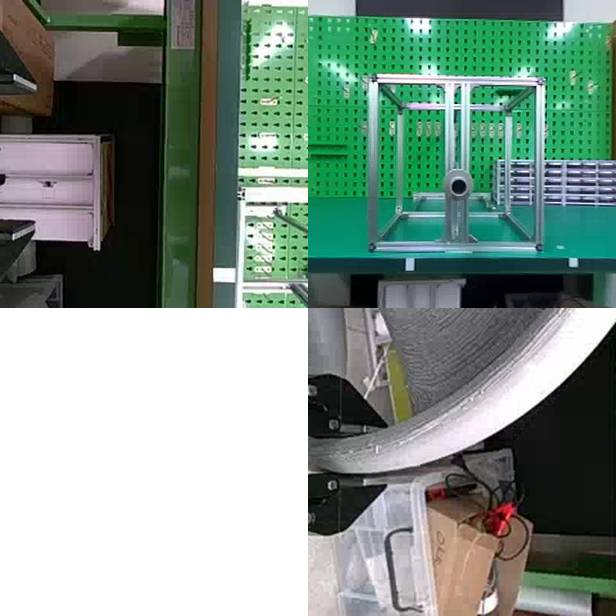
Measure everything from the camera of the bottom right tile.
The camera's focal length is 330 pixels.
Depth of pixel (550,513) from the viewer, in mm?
1248 mm
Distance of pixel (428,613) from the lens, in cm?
78.0 cm
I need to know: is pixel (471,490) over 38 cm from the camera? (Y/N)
Y
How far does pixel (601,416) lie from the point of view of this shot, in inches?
43.4 in
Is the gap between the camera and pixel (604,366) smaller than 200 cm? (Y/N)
Y
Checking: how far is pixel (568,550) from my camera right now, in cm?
126.5 cm
